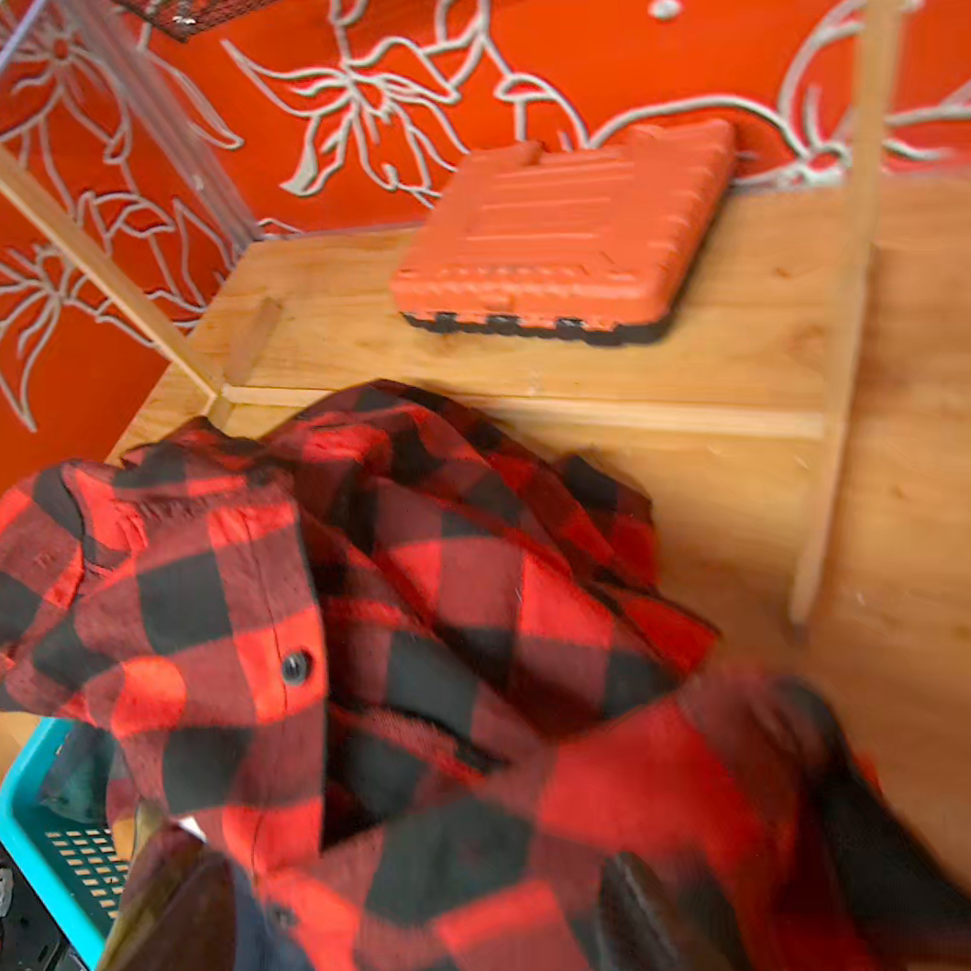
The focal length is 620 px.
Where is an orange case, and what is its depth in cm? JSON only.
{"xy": [555, 246], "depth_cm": 51.4}
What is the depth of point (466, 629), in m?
0.269
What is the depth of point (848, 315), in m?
0.309
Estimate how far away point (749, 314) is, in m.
0.468
